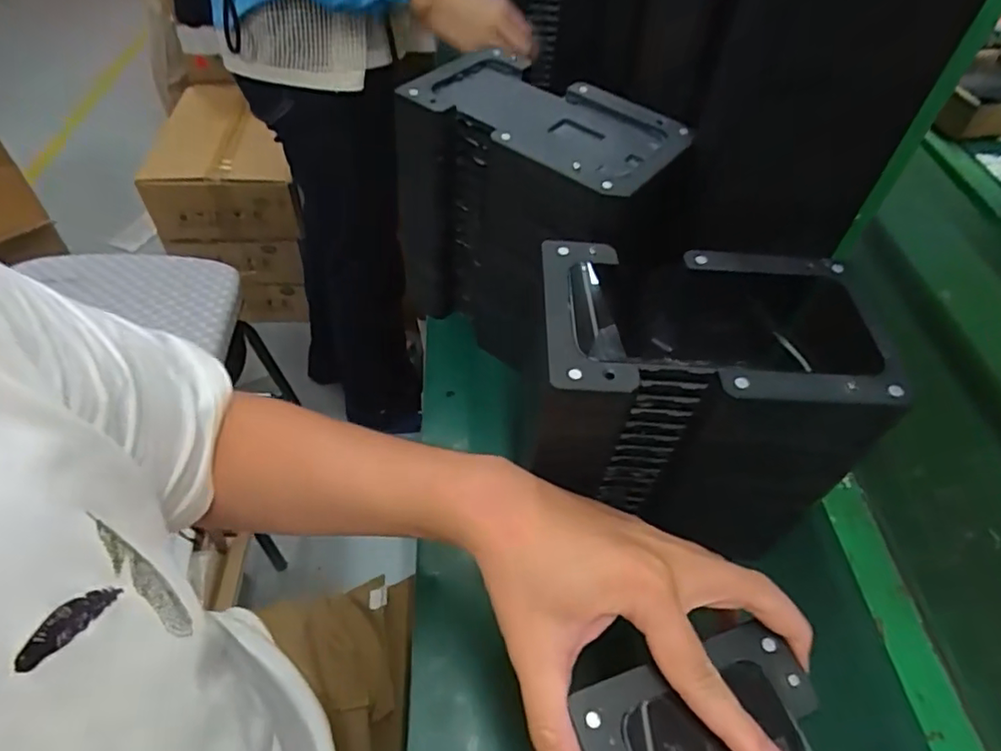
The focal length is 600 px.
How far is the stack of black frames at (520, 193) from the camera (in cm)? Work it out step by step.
Edge pixels: (518, 61), (518, 368)
True size: about 24.9 cm
Size in the image = 368 - 61 = 307 px
Distance = focal length * true size / size in the image = 600 * 24.9 / 307 = 48.7 cm
